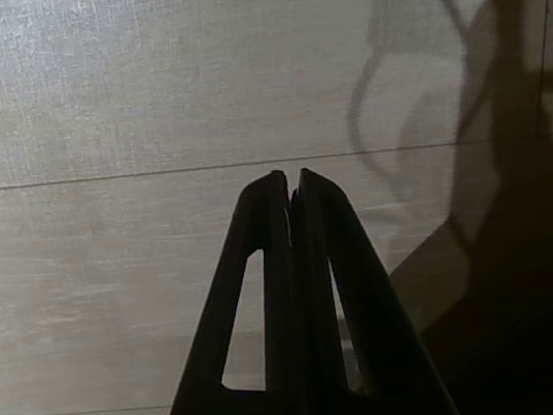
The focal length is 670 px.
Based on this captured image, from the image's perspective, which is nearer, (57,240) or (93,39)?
(93,39)

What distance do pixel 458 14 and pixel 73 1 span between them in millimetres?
234

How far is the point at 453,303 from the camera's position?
500 millimetres

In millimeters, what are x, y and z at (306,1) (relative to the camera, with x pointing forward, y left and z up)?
(411, -17, 125)

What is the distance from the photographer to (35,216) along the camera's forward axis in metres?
0.458

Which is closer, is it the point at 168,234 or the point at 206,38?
the point at 206,38

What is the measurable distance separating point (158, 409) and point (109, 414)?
0.040m

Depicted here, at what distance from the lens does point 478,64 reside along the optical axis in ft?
1.417

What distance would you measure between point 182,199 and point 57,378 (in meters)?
0.185

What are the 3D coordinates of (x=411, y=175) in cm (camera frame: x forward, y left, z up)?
(46.0, -9.0, 2.2)

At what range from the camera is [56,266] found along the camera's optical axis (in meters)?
0.473

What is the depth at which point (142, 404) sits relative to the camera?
1.732 feet

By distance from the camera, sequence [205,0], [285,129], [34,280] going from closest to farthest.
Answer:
[205,0], [285,129], [34,280]

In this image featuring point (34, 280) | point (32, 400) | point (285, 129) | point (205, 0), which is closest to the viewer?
point (205, 0)

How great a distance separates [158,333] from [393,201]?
0.650 ft

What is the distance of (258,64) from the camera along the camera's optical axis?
1.393ft

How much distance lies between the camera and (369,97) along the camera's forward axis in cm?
43.7

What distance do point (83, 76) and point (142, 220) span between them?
0.346 ft

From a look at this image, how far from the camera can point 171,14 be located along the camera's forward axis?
16.13 inches

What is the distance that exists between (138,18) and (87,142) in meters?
0.089

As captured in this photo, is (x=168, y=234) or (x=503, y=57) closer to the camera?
(x=503, y=57)

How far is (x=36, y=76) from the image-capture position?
0.420 metres

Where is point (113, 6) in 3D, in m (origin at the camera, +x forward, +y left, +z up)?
(0.406, 0.099, 0.122)
